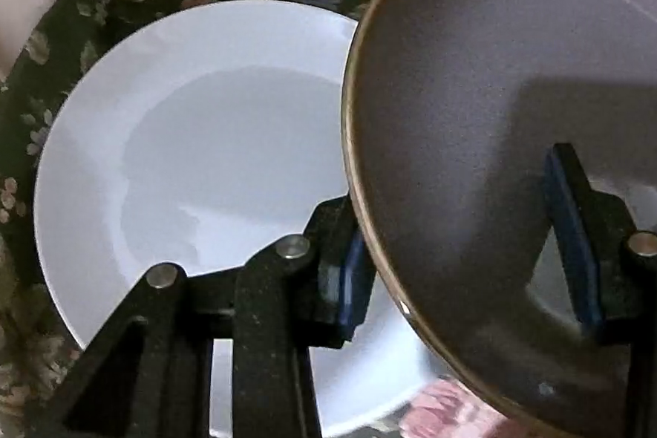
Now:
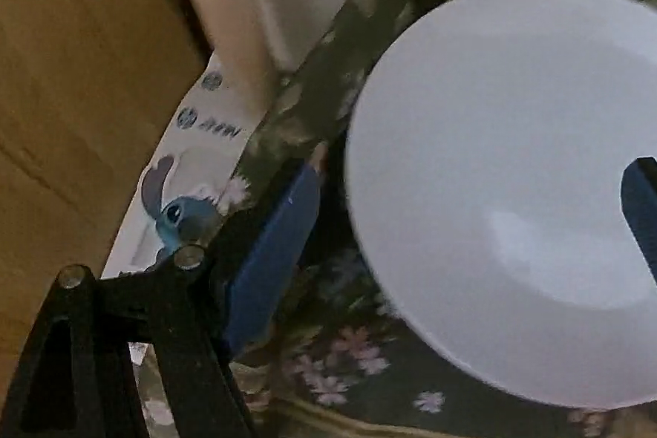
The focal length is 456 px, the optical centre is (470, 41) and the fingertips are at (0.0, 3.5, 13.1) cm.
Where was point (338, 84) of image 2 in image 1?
[22, 125]
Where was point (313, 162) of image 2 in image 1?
[5, 195]
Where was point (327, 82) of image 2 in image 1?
[10, 126]
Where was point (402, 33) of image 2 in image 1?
[90, 68]
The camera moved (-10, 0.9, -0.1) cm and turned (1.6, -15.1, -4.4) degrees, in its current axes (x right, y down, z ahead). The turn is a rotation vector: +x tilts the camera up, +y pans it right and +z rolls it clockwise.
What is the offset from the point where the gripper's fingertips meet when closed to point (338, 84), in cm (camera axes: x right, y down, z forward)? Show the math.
In image 1: (22, 125)
Lens distortion: too large to triangulate
Depth ≈ 15.5 cm
Right of the camera ≈ -4.7 cm
Down from the camera ≈ 1.5 cm
From the fingertips = (right, down, depth) - fingertips = (-4.7, 1.5, 15.5) - (0.0, 3.5, 13.1) = (-4.7, -2.0, 2.4) cm
If I closed now, would that point be between the fingertips? no
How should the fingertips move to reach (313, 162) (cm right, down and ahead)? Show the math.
In image 1: (5, 195)
Lens distortion: too large to triangulate
Depth ≈ 13.9 cm
Right of the camera ≈ -5.1 cm
Down from the camera ≈ 4.0 cm
From the fingertips = (right, down, depth) - fingertips = (-5.1, 4.0, 13.9) - (0.0, 3.5, 13.1) = (-5.1, 0.5, 0.8) cm
If I closed now, would that point be between the fingertips? no
